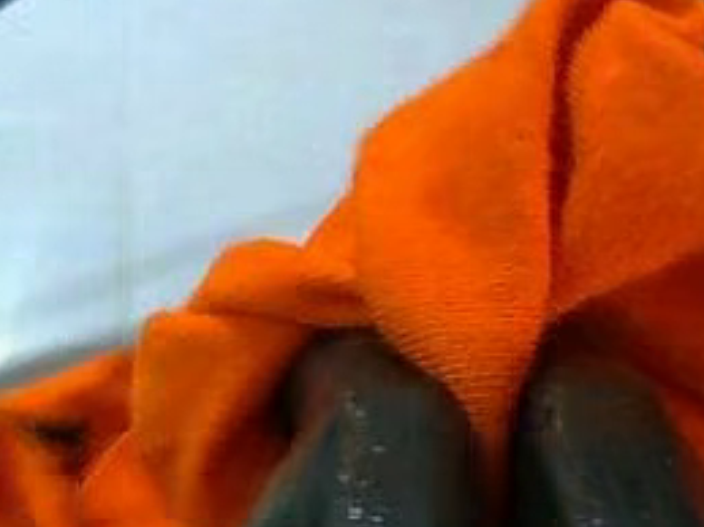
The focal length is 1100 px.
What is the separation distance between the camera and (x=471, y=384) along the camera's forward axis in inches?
3.02

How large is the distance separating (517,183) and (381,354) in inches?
0.66

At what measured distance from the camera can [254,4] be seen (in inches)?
16.70

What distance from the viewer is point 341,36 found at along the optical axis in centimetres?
41.9

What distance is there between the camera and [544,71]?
0.291 feet

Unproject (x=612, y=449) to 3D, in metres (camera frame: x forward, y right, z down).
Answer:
(0.069, 0.016, 0.012)

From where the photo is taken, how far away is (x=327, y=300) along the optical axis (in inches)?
3.44

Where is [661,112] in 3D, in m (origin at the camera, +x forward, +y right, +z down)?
(0.085, 0.024, -0.012)

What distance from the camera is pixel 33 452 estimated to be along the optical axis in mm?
214

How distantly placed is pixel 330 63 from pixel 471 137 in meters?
0.32

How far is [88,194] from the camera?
0.32 metres

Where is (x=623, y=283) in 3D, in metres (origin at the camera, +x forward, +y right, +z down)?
(0.087, 0.021, 0.002)

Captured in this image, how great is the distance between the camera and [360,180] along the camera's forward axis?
0.09 m

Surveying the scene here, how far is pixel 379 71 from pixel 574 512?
1.150 feet

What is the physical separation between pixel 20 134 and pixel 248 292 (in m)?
0.26

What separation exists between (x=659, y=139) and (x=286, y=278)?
0.03 metres

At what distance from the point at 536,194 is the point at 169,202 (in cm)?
24.8

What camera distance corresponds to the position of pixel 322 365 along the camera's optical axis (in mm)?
82
